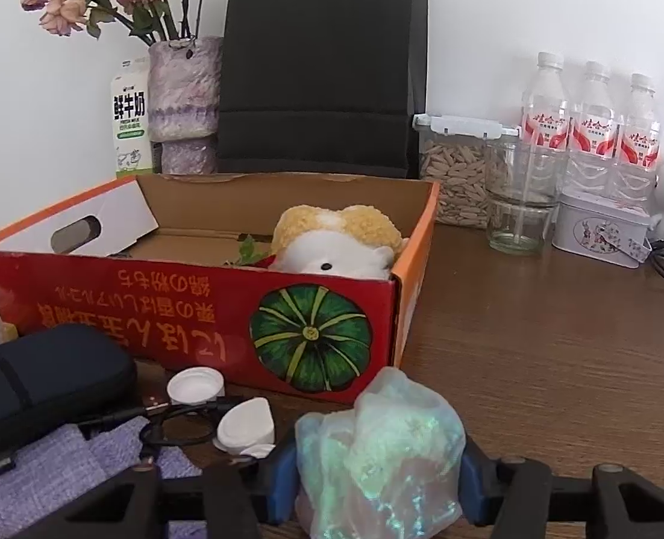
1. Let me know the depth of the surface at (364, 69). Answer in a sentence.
I'd estimate 0.479 m.
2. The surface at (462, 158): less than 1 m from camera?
yep
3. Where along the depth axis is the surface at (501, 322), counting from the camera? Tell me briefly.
Roughly 0.301 m from the viewpoint.
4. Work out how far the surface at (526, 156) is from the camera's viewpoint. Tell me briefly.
Roughly 0.434 m from the viewpoint.
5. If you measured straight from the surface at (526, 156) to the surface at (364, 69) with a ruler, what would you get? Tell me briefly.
Somewhere around 0.205 m.
